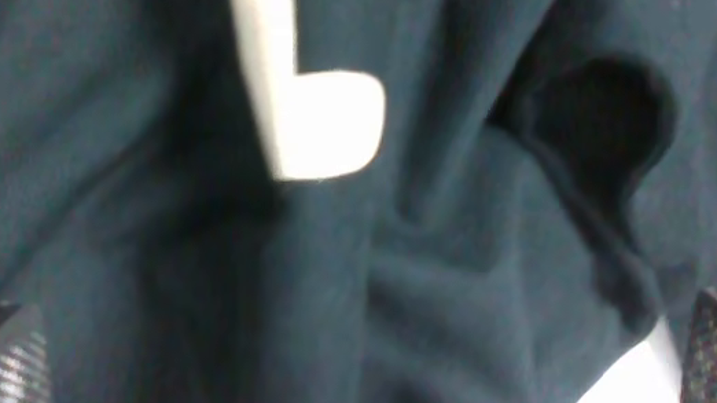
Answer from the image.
**Question:** you're the gripper. is the black fabric located at (408, 315) less than 20 cm from your fingertips? (Y/N)
**Answer:** Y

